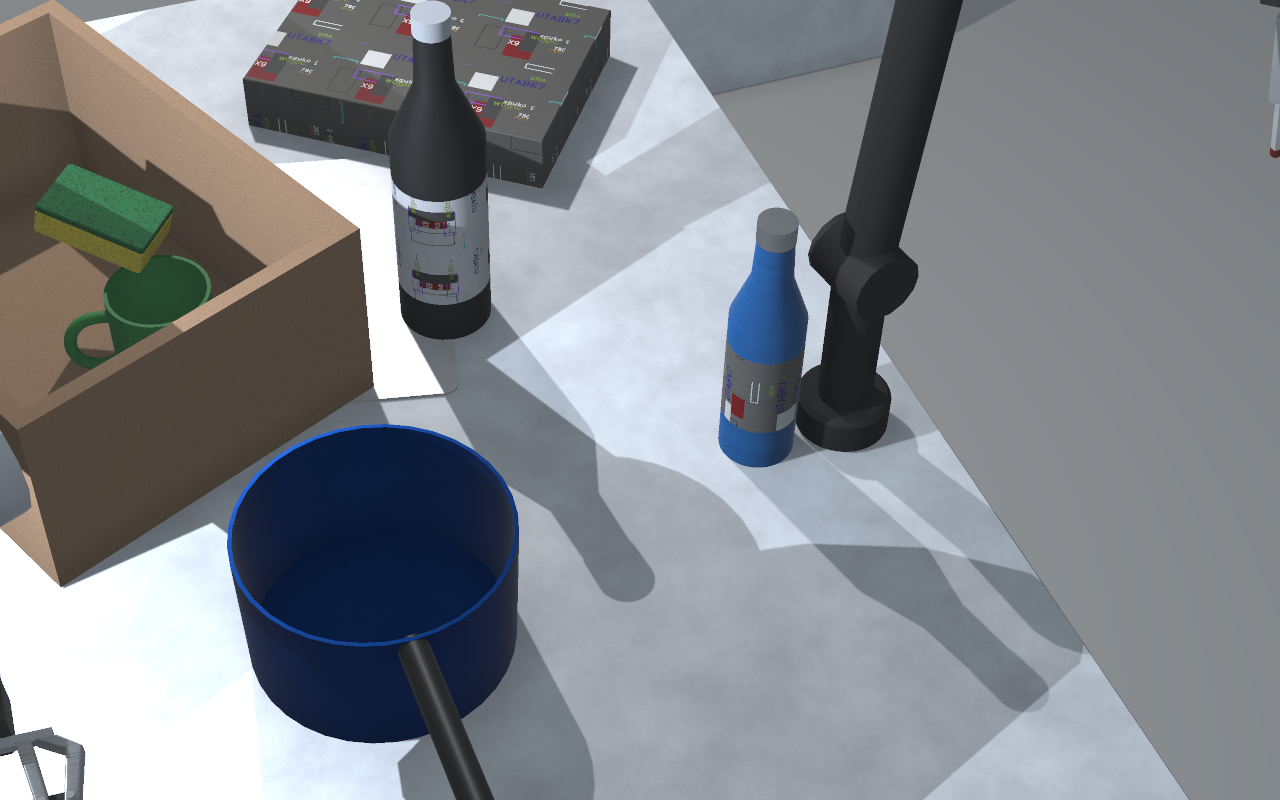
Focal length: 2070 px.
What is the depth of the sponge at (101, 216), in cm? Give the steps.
True span ≈ 9.6 cm
Edges: (45, 193), (161, 242)
Apparent span = sqrt((161 - 45)^2 + (242 - 193)^2) = 126 px
Depth = focal length * true span / apparent span = 2070 * 9.6 / 126 = 157.7 cm
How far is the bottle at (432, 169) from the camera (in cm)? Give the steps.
True span ≈ 7.4 cm
Edges: (390, 172), (486, 167)
Apparent span = sqrt((486 - 390)^2 + (172 - 167)^2) = 96 px
Depth = focal length * true span / apparent span = 2070 * 7.4 / 96 = 159.6 cm
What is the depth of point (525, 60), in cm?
189.6
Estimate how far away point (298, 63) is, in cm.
188.3
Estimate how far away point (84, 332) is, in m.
1.703
